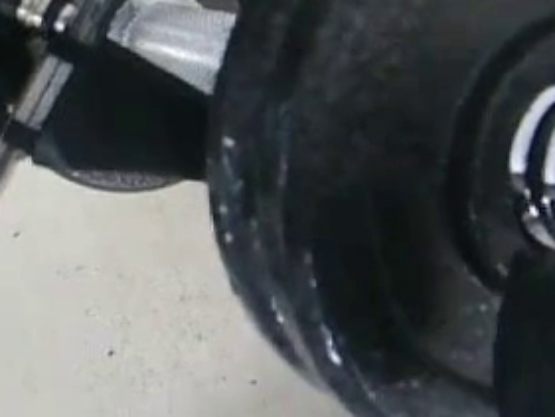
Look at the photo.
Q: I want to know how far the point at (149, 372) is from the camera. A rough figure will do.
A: 0.32 m
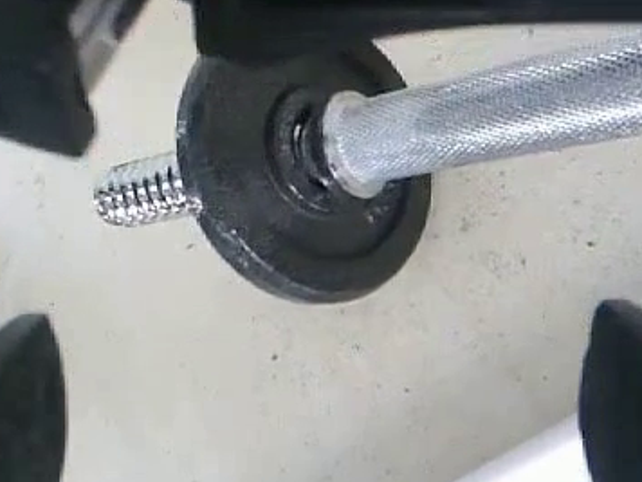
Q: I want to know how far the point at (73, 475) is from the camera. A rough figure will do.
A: 0.11 m
